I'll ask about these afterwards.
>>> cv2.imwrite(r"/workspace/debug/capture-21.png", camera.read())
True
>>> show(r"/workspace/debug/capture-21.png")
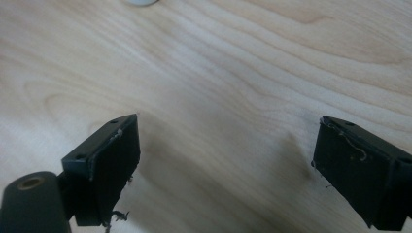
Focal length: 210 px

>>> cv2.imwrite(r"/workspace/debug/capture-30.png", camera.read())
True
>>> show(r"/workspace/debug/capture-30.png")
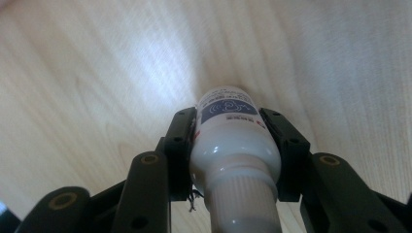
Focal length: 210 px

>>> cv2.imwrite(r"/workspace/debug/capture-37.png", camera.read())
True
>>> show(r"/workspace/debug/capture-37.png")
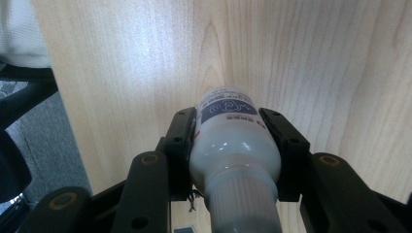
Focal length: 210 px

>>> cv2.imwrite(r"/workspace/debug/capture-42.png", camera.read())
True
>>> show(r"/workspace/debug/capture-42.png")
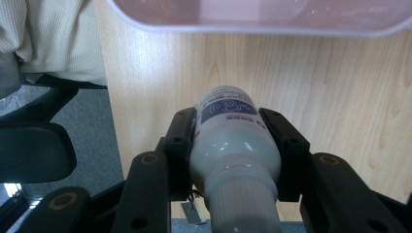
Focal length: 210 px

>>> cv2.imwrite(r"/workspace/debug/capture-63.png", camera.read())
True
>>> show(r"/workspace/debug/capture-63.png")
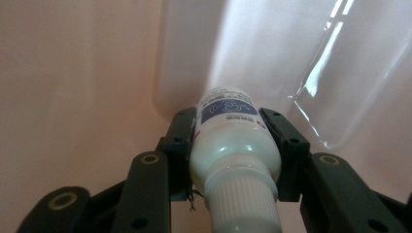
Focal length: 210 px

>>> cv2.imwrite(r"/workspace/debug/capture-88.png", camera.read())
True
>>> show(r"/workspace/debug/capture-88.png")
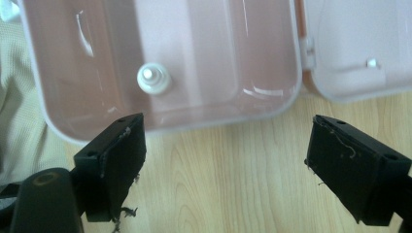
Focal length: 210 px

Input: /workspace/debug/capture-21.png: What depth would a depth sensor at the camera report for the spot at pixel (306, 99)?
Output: The camera is 113 millimetres from the spot at pixel (306, 99).
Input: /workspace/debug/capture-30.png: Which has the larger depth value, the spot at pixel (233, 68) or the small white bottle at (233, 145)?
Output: That's the spot at pixel (233, 68).
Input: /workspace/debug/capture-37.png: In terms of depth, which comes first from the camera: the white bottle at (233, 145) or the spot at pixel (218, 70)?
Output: The white bottle at (233, 145) is in front.
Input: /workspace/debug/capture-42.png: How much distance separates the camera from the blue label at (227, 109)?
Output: Approximately 84 millimetres.
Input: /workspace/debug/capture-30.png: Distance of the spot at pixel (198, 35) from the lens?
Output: It's about 106 millimetres away.
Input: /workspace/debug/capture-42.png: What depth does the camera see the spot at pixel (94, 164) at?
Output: Roughly 1042 millimetres from the viewpoint.
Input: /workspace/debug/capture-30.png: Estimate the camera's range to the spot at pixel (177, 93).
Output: Looks like 120 millimetres.
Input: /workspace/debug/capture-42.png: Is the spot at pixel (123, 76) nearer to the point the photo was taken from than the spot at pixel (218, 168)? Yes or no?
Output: No.
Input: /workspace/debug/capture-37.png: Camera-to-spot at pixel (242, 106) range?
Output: Roughly 88 millimetres from the viewpoint.
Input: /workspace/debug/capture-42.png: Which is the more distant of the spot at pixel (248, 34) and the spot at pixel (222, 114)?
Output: The spot at pixel (248, 34) is further.
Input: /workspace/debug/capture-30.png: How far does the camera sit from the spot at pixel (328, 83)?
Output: The depth is 111 millimetres.
